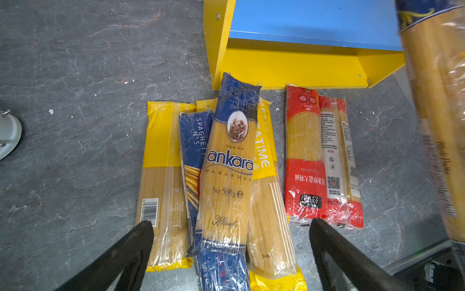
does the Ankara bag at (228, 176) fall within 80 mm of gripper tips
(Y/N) N
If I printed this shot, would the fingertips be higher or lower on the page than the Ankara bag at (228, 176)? lower
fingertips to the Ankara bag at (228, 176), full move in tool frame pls left 4 mm, down 67 mm, forward 130 mm
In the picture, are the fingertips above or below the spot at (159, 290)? above
